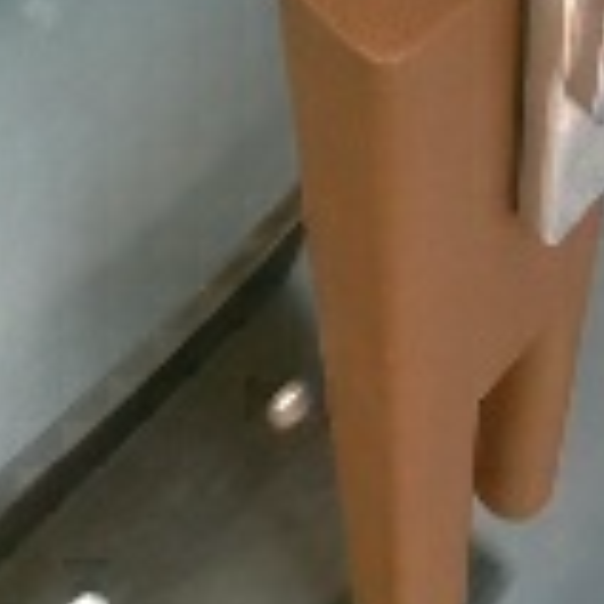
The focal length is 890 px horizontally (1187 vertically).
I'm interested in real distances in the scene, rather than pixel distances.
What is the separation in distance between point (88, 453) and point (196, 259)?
7.2cm

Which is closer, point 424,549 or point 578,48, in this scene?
point 578,48

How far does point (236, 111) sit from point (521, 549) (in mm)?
153

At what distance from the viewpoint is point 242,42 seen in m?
0.33

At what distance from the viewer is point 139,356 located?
0.780 feet

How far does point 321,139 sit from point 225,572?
16.8cm

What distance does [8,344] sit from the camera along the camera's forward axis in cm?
28.9

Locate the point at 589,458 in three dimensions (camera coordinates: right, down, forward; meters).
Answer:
(0.106, 0.044, 0.316)

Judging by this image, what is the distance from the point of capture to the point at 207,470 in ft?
0.93

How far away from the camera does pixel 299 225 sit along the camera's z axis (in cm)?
24.7

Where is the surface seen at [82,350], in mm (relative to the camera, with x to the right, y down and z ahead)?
(-67, 11, 293)

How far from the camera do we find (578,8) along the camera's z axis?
0.11 meters

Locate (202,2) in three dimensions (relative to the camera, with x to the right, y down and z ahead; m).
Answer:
(-0.034, -0.080, 0.325)

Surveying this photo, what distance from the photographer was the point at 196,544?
10.99 inches

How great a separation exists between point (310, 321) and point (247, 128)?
5.8 centimetres

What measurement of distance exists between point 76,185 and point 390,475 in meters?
0.17

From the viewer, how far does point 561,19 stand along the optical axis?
11.4 cm

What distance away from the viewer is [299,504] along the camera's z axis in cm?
28.7
